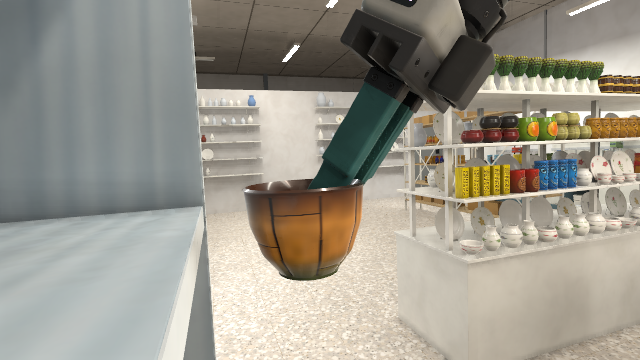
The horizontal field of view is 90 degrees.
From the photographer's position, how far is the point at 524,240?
6.390ft

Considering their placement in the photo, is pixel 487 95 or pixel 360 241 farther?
pixel 360 241

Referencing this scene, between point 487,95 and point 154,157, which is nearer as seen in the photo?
point 154,157

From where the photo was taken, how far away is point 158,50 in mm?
313

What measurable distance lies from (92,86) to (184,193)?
5.02 inches

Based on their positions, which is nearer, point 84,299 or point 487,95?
point 84,299

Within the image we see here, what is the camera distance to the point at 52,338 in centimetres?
8.8

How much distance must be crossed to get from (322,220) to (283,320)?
8.388 ft

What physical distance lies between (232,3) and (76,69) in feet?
22.027

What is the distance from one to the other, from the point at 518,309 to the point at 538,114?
4.507 ft

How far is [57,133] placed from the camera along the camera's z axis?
0.292 meters

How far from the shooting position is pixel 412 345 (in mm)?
2100

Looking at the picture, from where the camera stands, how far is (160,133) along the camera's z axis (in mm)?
318

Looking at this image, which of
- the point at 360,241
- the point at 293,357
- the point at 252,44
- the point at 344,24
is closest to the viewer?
the point at 293,357

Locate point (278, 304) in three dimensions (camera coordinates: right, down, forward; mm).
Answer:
(-357, 1072, 2770)

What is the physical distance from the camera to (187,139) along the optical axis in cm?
32.6

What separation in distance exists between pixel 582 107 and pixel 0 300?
3412mm

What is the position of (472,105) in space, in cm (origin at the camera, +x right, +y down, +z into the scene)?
(104.1, -50.9, 219.7)

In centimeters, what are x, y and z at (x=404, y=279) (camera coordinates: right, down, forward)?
(61.6, 72.6, 234.6)

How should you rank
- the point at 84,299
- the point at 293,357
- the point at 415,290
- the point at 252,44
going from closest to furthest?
the point at 84,299 < the point at 293,357 < the point at 415,290 < the point at 252,44

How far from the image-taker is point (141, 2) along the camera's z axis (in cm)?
30.6

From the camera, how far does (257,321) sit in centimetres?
249.7

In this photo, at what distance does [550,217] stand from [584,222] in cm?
31.8
